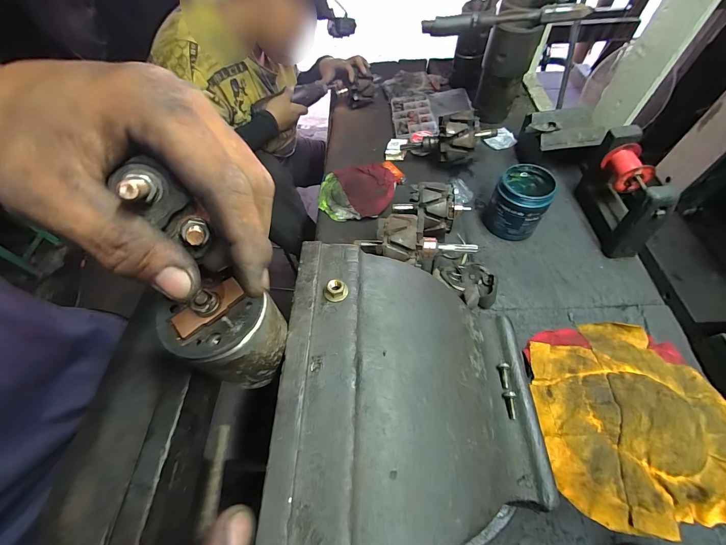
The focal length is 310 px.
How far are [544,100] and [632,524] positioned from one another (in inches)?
35.30

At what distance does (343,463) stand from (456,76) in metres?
1.005

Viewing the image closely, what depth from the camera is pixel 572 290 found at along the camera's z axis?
1.712 feet

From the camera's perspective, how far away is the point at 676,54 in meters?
0.610

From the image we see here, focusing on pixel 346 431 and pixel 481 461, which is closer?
pixel 346 431

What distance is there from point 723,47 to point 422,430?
83.57 inches

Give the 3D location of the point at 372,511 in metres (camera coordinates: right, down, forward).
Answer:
(0.005, 0.122, 0.158)

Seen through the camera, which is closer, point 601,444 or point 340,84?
point 601,444

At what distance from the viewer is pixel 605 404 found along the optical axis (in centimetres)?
26.0

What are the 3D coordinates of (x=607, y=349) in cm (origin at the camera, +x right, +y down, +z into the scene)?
(23.3, 7.3, 29.5)

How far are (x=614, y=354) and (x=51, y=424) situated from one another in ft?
1.650

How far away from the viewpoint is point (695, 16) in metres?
0.558

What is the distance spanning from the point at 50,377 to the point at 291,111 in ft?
2.354

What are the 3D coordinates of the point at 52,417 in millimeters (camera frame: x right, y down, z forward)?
(-264, 123, 263)

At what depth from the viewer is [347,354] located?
0.196 meters

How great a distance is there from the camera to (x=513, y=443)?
0.235 meters

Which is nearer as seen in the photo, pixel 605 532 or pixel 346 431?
pixel 346 431

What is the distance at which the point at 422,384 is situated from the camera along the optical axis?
20.2cm

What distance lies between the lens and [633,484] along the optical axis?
236mm

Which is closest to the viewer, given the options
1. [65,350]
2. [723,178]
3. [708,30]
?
[65,350]

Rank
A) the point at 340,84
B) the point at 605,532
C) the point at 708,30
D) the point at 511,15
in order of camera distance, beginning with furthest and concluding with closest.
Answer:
the point at 708,30
the point at 340,84
the point at 511,15
the point at 605,532

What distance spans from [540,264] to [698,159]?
74.7cm

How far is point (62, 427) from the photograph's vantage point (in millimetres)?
269
